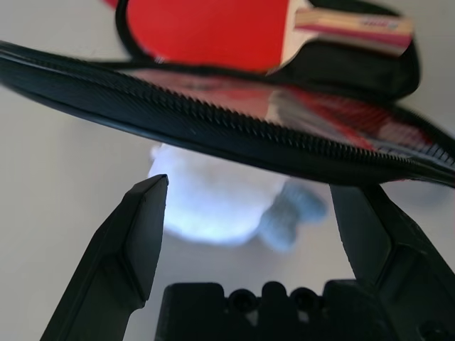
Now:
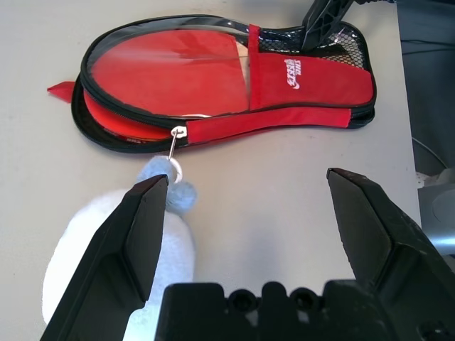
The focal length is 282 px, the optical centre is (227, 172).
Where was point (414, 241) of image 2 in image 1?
on the gripper
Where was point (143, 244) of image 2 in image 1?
on the gripper
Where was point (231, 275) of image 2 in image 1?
[330, 223]
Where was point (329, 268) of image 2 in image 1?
hidden
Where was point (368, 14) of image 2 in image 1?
out of view
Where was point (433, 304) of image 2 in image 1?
on the gripper
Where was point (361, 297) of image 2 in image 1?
on the gripper
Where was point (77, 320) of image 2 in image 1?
on the gripper
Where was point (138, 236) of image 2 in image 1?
on the gripper
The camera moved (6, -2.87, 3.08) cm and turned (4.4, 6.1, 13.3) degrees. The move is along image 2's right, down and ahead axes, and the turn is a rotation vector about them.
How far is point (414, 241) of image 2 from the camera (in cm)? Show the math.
Same point in image 1: it moves with the camera, so can't triangulate
Depth by eye ≈ 7.3 cm
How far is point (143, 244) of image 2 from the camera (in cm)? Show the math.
Same point in image 1: it moves with the camera, so can't triangulate
Depth by eye ≈ 9.1 cm
